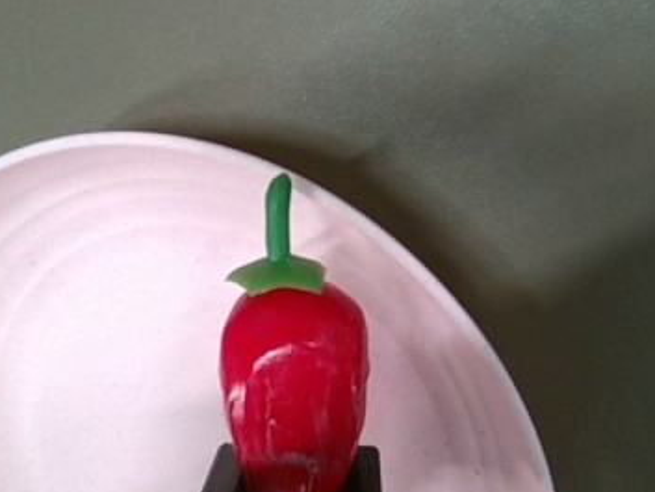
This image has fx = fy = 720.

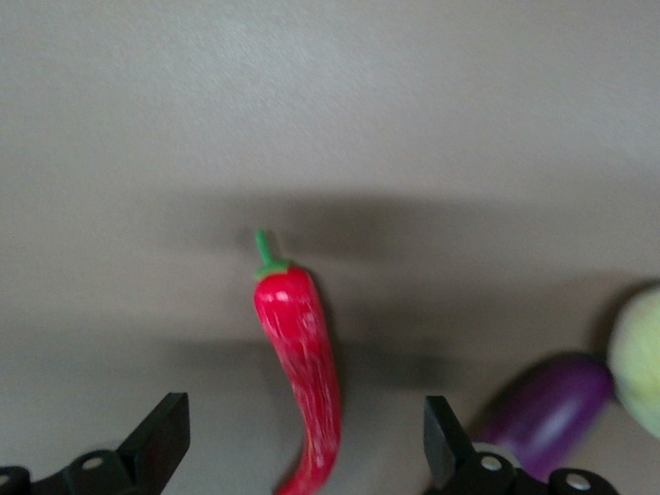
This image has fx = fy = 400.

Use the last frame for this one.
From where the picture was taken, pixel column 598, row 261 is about 21 cm away.
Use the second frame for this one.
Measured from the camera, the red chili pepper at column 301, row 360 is 20 cm away.
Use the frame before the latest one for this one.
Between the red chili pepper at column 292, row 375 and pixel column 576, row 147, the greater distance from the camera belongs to pixel column 576, row 147.
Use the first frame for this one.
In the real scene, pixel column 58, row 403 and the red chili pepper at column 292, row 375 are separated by 11 cm, point to point.
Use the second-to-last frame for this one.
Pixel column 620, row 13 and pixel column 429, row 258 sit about 7 cm from each other.
